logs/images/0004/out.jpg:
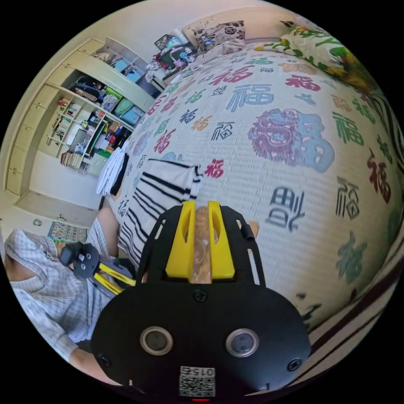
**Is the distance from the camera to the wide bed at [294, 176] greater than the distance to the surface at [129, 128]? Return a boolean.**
False

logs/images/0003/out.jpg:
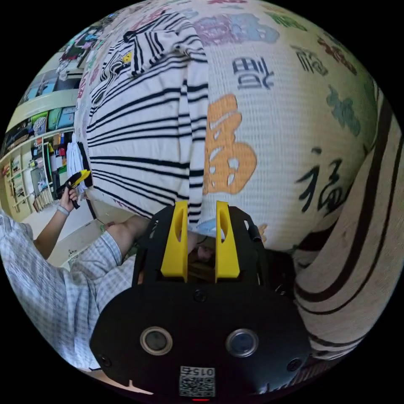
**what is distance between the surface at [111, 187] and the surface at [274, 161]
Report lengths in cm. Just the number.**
46

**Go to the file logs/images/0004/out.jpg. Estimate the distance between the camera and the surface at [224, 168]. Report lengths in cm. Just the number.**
24

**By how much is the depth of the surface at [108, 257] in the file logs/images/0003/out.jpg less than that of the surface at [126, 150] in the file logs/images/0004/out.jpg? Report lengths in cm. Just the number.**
29

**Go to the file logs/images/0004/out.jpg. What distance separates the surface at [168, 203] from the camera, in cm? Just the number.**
30

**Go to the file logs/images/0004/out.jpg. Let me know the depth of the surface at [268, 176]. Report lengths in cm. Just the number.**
19

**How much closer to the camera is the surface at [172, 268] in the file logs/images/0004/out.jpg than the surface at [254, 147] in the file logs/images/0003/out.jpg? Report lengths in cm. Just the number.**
10

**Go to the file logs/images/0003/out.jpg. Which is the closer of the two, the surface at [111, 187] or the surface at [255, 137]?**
surface at [255, 137]

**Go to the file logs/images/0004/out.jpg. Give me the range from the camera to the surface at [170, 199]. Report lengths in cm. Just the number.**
30

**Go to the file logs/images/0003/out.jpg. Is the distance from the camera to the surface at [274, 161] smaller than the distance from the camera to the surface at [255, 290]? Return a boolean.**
False

